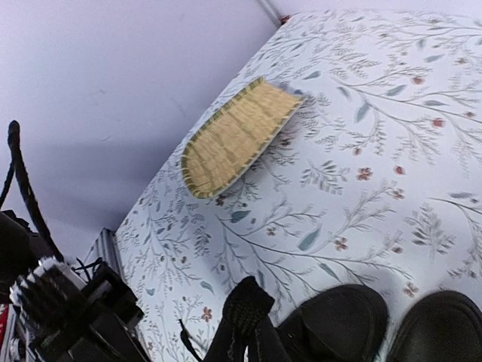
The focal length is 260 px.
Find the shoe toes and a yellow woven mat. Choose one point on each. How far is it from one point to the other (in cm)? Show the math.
Shoe toes: at (339, 323), depth ≈ 16.3 cm
Yellow woven mat: at (237, 136), depth ≈ 41.3 cm
Gap in the image plane ≈ 19.6 cm
Depth gap = 41.3 − 16.3 = 25.0 cm
Distance = √(gap in the image plane² + depth gap²) = √(19.6² + 25.0²) = 31.8 cm
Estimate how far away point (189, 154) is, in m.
0.44
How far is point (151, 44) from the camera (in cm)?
49.2
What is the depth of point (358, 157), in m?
0.27
